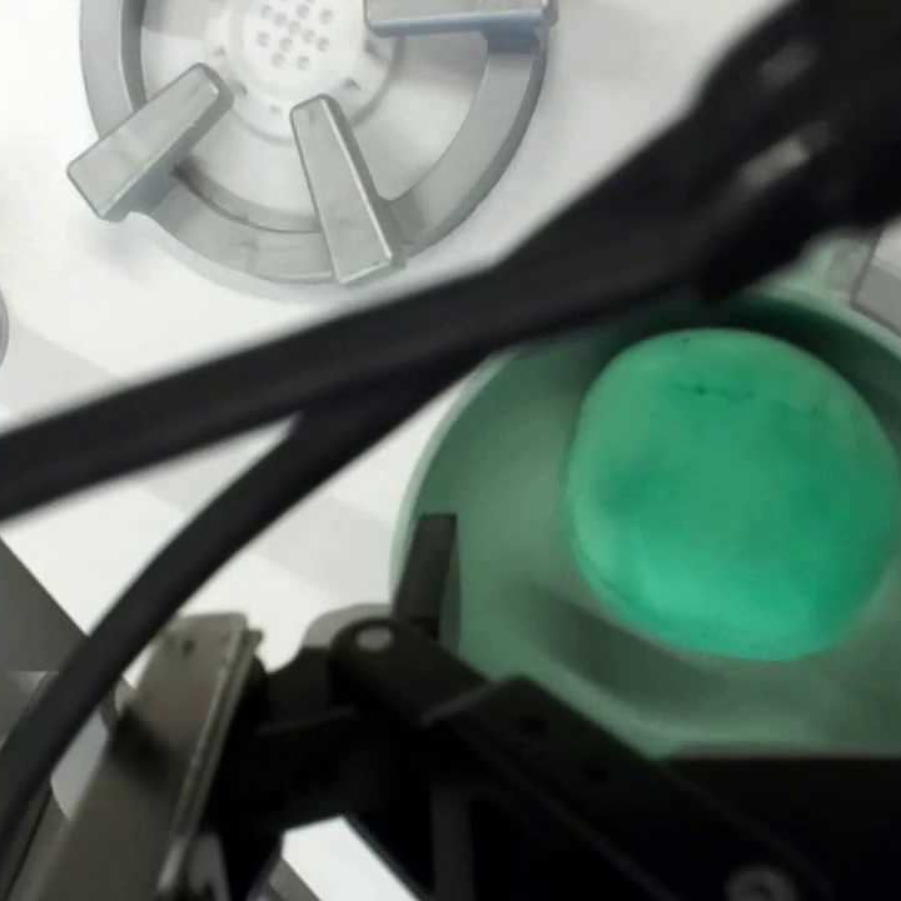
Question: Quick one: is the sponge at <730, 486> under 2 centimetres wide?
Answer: nope

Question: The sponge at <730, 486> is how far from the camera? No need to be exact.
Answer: 15 centimetres

